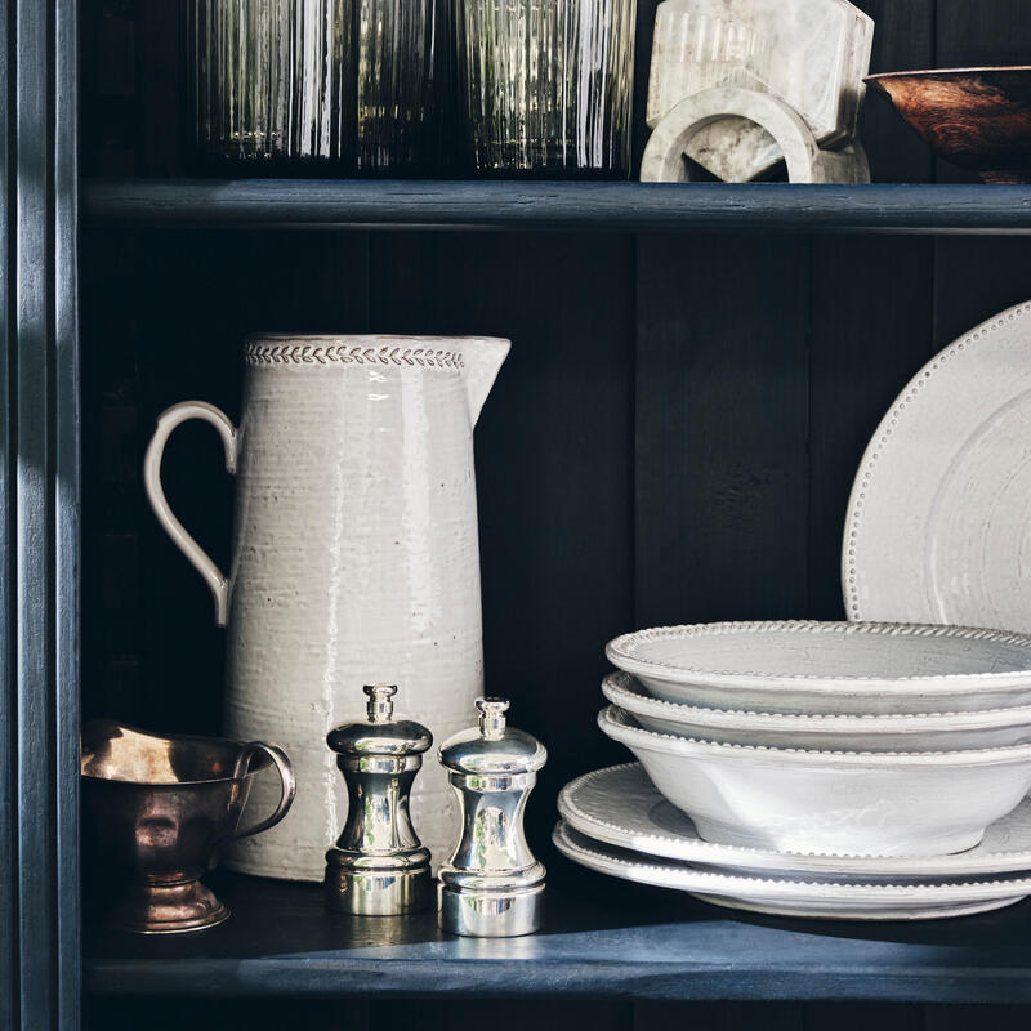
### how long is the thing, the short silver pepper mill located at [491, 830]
around 10.8 centimetres

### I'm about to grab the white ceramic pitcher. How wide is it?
around 14.3 centimetres

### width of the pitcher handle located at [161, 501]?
around 4.3 centimetres

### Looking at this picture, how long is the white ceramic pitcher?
around 25.9 centimetres

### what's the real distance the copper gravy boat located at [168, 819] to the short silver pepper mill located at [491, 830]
around 14.7 centimetres

